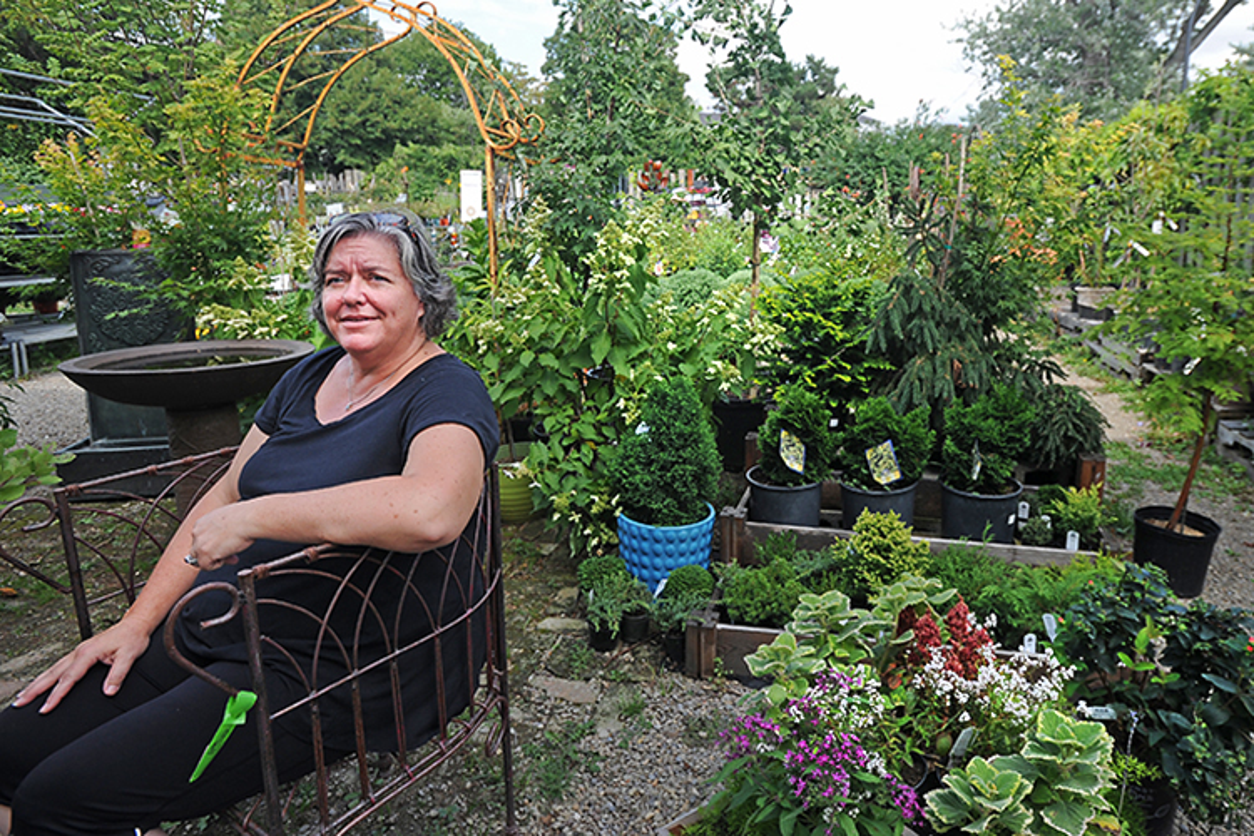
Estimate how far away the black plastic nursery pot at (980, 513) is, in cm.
312.5
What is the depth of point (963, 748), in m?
1.630
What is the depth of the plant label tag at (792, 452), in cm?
316.6
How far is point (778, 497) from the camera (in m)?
3.203
